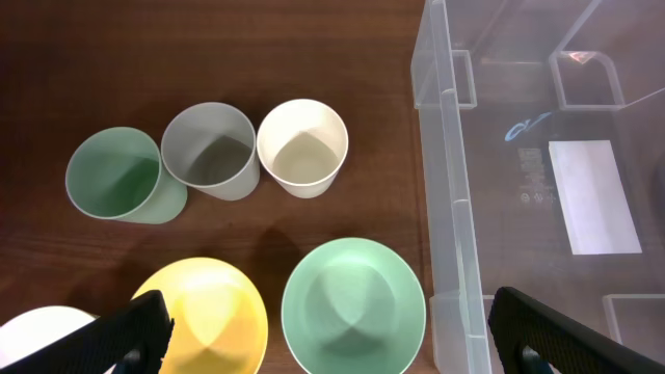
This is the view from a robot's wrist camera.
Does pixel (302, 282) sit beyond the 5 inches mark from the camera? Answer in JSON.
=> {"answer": true}
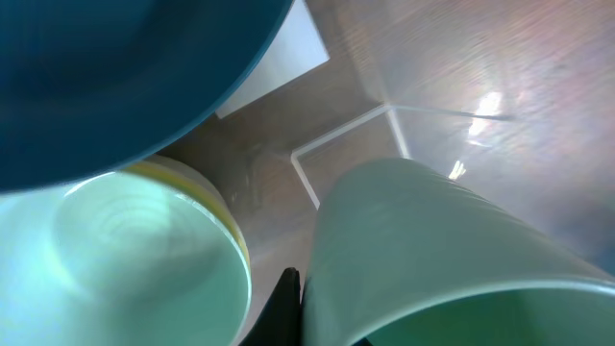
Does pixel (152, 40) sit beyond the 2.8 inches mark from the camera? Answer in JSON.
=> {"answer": true}
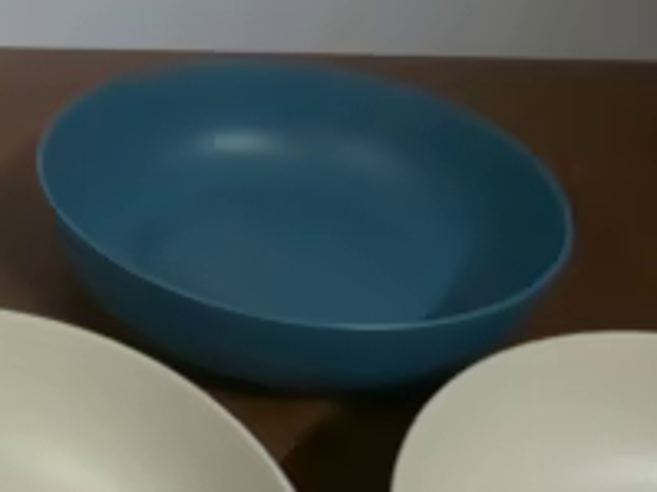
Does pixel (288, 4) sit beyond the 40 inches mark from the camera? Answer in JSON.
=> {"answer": false}
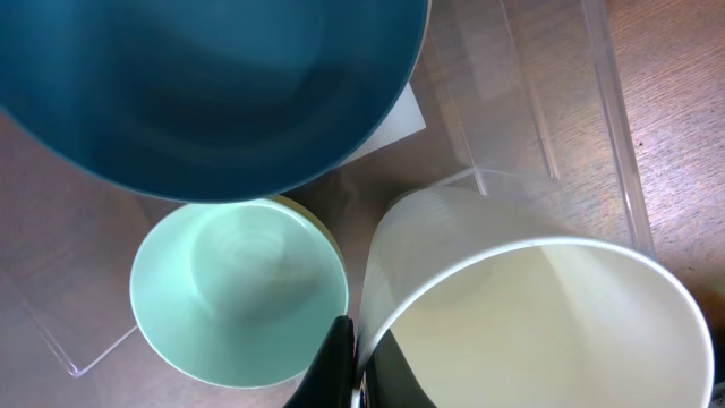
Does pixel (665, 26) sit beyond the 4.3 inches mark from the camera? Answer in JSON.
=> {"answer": true}
